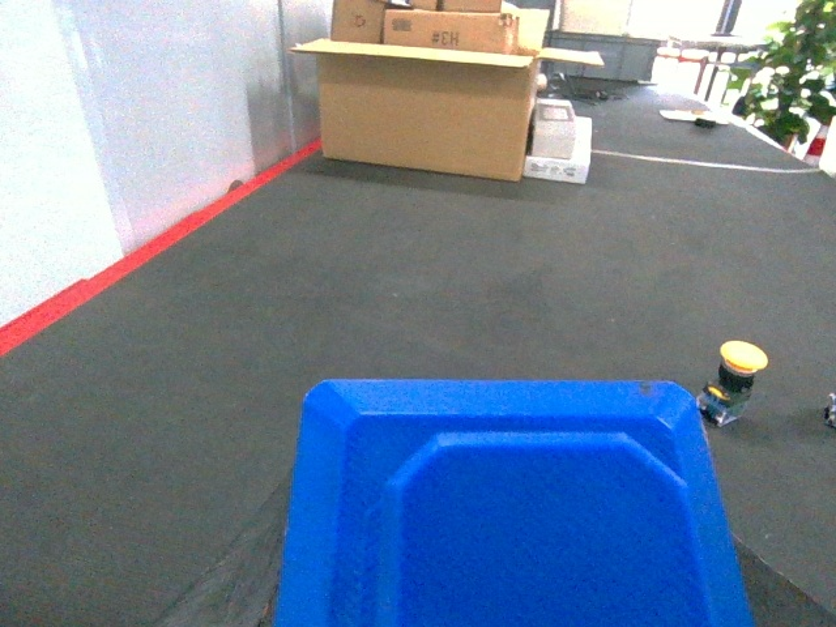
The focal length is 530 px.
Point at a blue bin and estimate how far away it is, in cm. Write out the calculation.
Pixel: (510, 511)
Endpoints: (290, 503), (723, 503)
Span in the image = 723 - 290 = 433 px
True span ≈ 5.5 cm
Distance = focal length × true span / span in the image = 530 × 5.5 / 433 = 6.7 cm
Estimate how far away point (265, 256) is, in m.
0.80
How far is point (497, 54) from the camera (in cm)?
101.9
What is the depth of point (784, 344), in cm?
65.5
